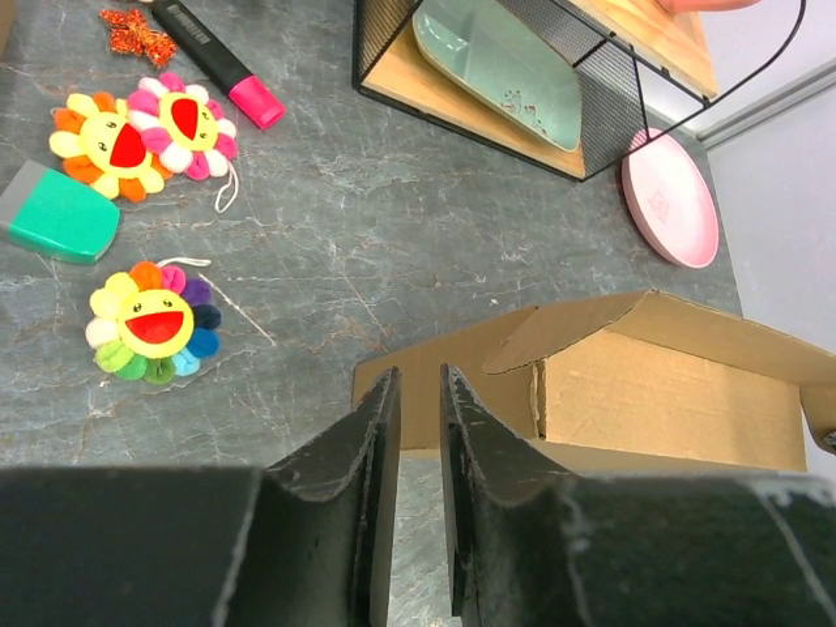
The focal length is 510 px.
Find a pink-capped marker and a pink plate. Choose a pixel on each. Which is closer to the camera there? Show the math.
Pink-capped marker: pixel (213, 58), depth ≈ 36.0 cm
Pink plate: pixel (666, 190), depth ≈ 70.8 cm
Compare the depths: 36.0 < 70.8
Answer: pink-capped marker
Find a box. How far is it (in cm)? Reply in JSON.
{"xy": [645, 382], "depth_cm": 26.8}
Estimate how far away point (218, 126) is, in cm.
35.2
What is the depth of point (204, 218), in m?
0.341
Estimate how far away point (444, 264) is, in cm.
45.0
